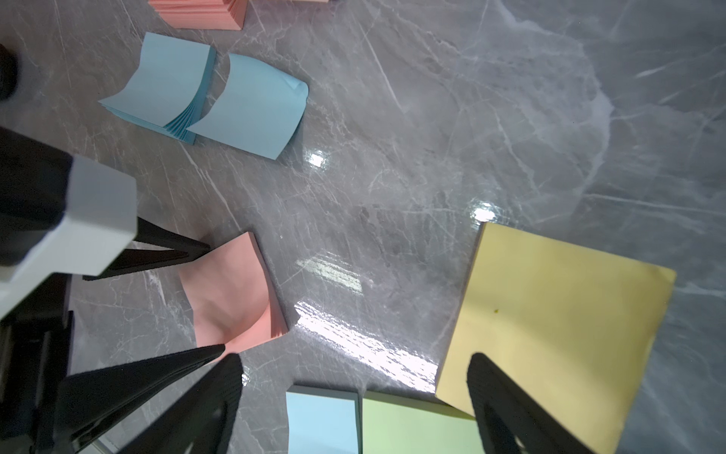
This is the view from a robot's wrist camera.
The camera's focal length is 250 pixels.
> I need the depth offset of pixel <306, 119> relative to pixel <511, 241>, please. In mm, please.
48
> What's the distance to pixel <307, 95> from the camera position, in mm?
189
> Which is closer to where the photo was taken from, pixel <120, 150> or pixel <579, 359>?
pixel <579, 359>
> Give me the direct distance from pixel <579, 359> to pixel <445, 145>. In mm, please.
124
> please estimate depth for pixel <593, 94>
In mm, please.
139
